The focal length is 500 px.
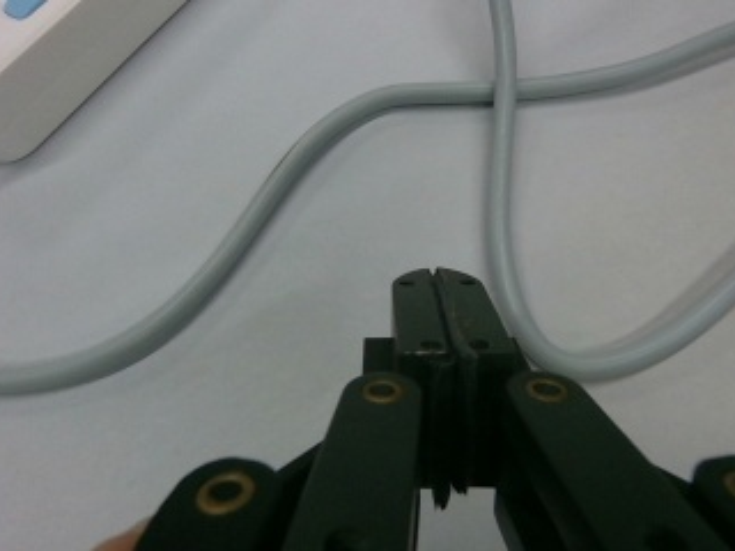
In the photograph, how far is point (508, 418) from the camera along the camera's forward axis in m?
0.070

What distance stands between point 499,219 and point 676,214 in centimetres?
5.7

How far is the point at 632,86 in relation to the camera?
0.558 feet

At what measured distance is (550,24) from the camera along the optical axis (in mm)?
184

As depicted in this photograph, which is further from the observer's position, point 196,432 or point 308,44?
point 308,44

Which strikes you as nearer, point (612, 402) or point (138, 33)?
point (612, 402)

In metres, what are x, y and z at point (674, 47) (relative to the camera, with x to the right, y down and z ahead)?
(0.110, -0.082, 0.172)

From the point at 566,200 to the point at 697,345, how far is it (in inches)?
2.27

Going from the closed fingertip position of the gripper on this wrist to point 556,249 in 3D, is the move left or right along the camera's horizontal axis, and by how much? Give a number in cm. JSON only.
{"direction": "right", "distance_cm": 4.3}

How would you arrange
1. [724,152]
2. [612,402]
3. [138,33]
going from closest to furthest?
[612,402] < [724,152] < [138,33]

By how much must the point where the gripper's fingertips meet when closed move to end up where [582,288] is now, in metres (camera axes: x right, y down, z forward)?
(0.049, -0.003, 0.036)

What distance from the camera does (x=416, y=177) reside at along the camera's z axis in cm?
16.6

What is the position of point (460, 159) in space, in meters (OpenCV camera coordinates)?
(0.032, -0.039, 0.167)

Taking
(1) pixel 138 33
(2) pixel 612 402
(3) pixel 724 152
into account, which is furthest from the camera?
(1) pixel 138 33

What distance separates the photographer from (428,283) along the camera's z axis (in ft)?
0.372

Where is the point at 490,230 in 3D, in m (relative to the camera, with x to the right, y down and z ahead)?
(0.039, -0.014, 0.155)

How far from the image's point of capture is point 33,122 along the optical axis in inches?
6.88

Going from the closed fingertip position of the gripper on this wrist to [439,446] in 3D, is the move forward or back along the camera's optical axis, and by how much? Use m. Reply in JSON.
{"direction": "back", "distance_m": 0.031}

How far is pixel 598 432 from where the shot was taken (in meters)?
0.061

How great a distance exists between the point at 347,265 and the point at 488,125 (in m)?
0.070

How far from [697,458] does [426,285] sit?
3.52 inches

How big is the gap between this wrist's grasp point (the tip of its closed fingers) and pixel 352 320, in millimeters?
45

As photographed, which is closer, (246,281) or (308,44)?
(246,281)

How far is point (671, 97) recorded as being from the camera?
0.549 feet

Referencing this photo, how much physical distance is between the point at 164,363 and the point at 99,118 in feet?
0.322

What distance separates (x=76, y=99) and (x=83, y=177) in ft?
0.099

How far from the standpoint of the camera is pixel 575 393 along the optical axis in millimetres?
70
